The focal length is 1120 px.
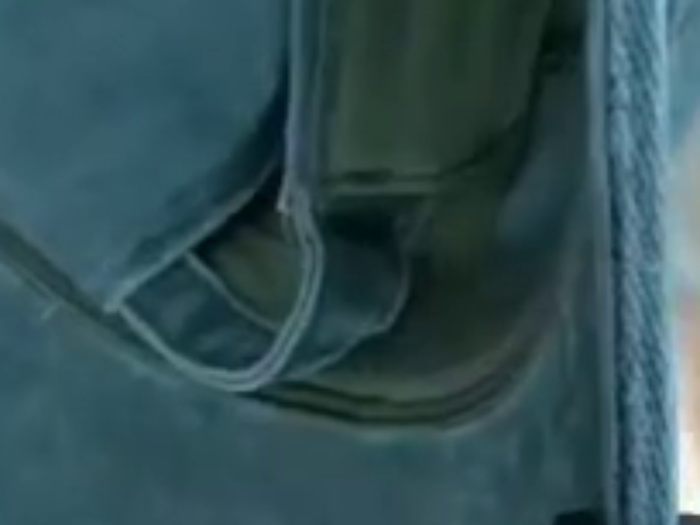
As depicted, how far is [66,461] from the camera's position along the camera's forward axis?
0.181 m

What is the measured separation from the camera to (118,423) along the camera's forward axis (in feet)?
0.589

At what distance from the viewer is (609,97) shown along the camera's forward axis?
9.2cm

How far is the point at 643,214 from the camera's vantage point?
0.091m

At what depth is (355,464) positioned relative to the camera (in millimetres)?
160

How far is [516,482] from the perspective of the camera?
13.7 cm

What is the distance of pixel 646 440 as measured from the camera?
0.299ft

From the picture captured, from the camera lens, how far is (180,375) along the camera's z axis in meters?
0.176
